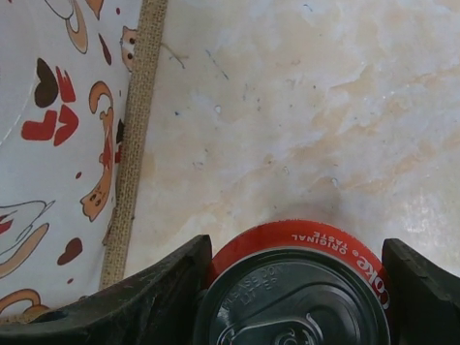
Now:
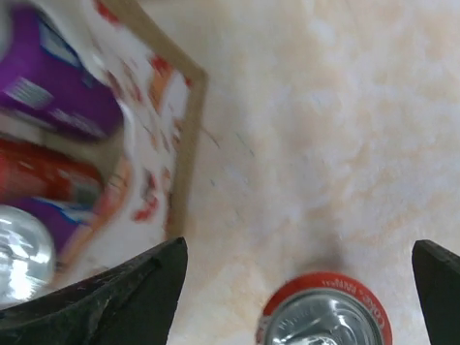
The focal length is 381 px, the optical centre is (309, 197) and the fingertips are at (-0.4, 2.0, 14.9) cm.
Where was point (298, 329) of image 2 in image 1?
[256, 310]
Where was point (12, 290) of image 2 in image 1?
out of view
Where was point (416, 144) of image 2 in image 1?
[434, 66]
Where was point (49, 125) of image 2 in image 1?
out of view
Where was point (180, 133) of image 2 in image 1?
[133, 47]
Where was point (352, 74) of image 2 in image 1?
out of view
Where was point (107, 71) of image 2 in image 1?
out of view
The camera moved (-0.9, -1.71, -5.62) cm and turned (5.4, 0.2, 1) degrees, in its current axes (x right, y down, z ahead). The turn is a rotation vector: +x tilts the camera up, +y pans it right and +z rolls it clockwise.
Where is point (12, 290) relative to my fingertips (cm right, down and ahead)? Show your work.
Same point in image 1: out of view, so can't triangulate
Estimated depth ≈ 17.4 cm
Right of the camera ≈ -13.8 cm
Down from the camera ≈ 4.3 cm
From the fingertips = (right, down, depth) - fingertips = (-13.8, 4.3, 17.4) - (-0.4, 2.0, 14.9) = (-13.4, 2.3, 2.5) cm
Between the fingers? no
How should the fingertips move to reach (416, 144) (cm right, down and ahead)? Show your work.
Same point in image 1: (434, 66)
Lens distortion: small
With the camera's turn undone = (434, 66) rotated by (-5.4, -0.2, -1) degrees = (427, 103)
Parallax in y = 103 - 144 = -41 px
Pixels from centre = 103 - 197 = -94 px
Depth = (focal length · move down - pixels from centre · move ahead) / parallax = (381 · (-1.71) - (-94) · (-5.62)) / (-41) = (-651.51 - 528.28) / (-41) = -1179.79 / (-41) = 28.8 cm
Right of the camera = (x - centre x) · depth / focal length = (416 - 309) · 28.8 / 381 = 8.1 cm
Down from the camera = (y - centre y) · depth / focal length = (144 - 197) · 28.8 / 381 = -4.0 cm
From the fingertips = (right, down, depth) - fingertips = (8.1, -4.0, 28.8) - (-0.4, 2.0, 14.9) = (8.5, -6.0, 13.9) cm
Between the fingers? no
